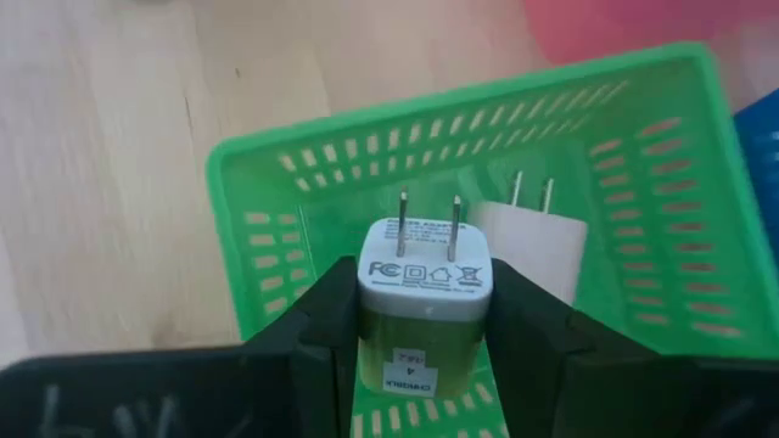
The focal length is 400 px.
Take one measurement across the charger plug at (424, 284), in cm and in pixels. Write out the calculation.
Physical size ≈ 4.9 cm
Opposite edges: (417, 397), (429, 219)
Size in the image = √((429 - 417)² + (397 - 219)²) = 178 px
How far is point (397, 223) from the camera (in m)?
0.110
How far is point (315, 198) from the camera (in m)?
0.162
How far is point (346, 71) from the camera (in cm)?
17.3
